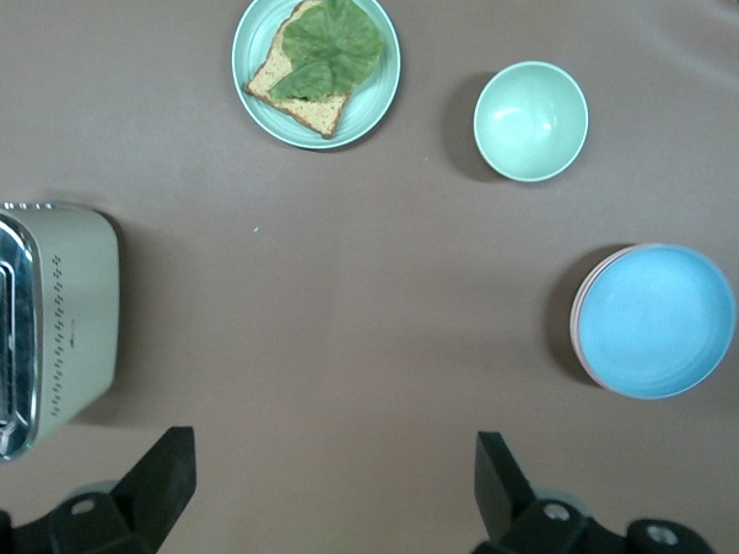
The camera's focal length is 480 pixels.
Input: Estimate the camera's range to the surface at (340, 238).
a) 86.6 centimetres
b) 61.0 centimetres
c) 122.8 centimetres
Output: b
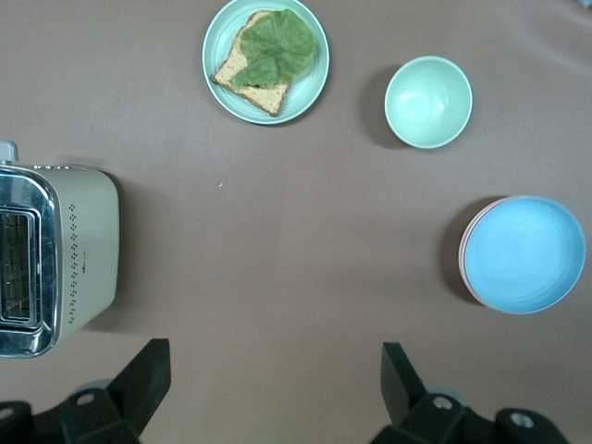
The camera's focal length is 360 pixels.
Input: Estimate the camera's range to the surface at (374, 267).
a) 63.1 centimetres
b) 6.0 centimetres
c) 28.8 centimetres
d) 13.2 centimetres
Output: a
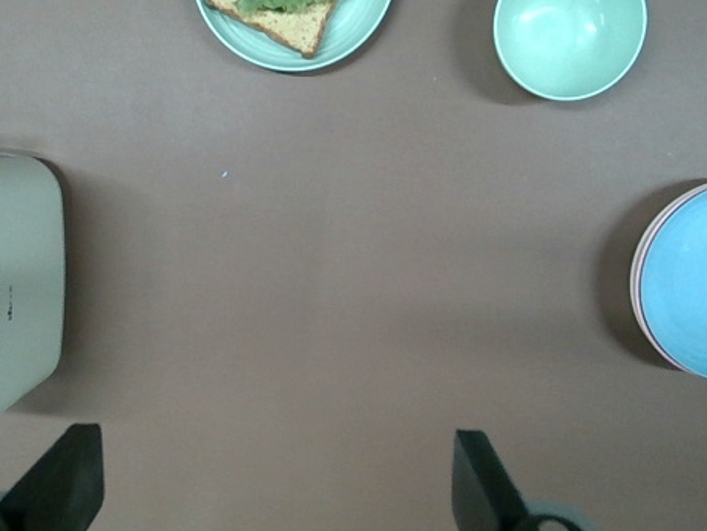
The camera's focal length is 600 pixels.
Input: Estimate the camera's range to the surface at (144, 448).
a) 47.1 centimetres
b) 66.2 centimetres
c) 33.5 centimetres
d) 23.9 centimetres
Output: b
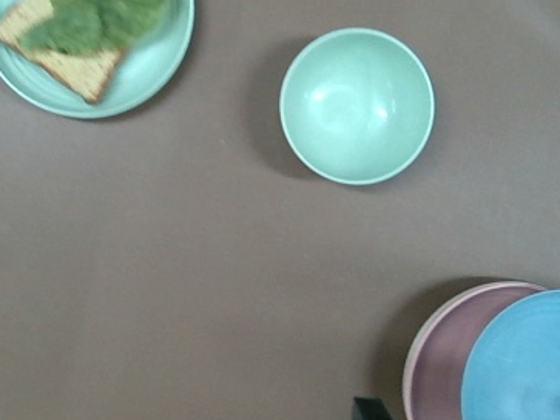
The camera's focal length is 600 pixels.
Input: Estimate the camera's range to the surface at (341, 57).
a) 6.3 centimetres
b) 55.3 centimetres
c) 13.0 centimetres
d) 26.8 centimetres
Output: b
